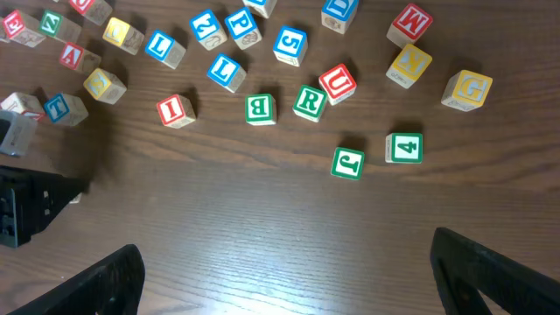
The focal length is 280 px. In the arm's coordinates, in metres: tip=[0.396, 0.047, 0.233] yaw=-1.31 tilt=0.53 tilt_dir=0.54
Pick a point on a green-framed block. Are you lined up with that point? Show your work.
Green-framed block: at (348, 160)
Going straight down, the gripper lands at: (310, 202)
Gap right in the image ≈ 0.041 m
Gap up in the image ≈ 0.047 m
Image right, in the arm's axes = (cos(yaw), sin(yaw)) = (cos(-1.31), sin(-1.31)) = (0.258, -0.966)
Image up, in the arm's axes = (-sin(yaw), cos(yaw)) = (0.966, 0.258)
Move = gap right × image right + gap up × image up = 0.041 × (0.258, -0.966) + 0.047 × (0.966, 0.258) = (0.056, -0.027) m
Target = tip + move = (0.396, 0.047) + (0.056, -0.027) = (0.452, 0.020) m
Length of the move = √(0.056² + (-0.027)²) = 0.062 m
Lined up (within 0.02 m)? 0.062 ≥ 0.02, so no
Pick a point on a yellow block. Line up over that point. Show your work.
Yellow block: at (413, 60)
Going straight down, the gripper lands at: (310, 202)
Gap right in the image ≈ 0.107 m
Gap up in the image ≈ 0.149 m
Image right, in the arm's axes = (cos(yaw), sin(yaw)) = (cos(-1.31), sin(-1.31)) = (0.258, -0.966)
Image up, in the arm's axes = (-sin(yaw), cos(yaw)) = (0.966, 0.258)
Move = gap right × image right + gap up × image up = 0.107 × (0.258, -0.966) + 0.149 × (0.966, 0.258) = (0.172, -0.065) m
Target = tip + move = (0.396, 0.047) + (0.172, -0.065) = (0.568, -0.018) m
Length of the move = √(0.172² + (-0.065)²) = 0.184 m
Lined up already (within 0.02 m)? 0.184 ≥ 0.02, so no
